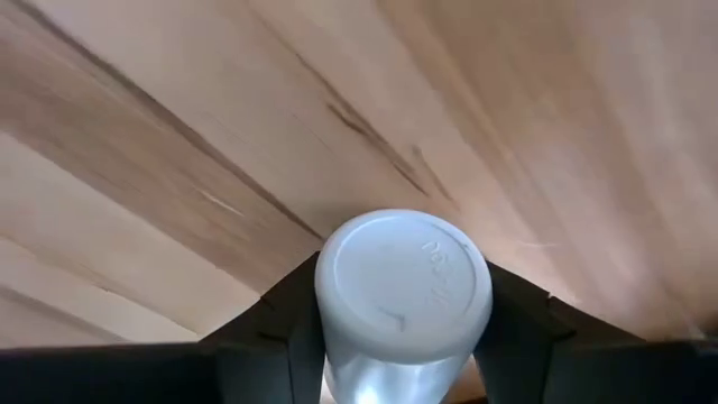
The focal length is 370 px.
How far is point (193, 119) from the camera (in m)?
0.097
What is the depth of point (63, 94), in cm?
9.4
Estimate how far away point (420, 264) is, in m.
0.082
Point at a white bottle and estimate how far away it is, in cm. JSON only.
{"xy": [402, 281], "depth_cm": 7.9}
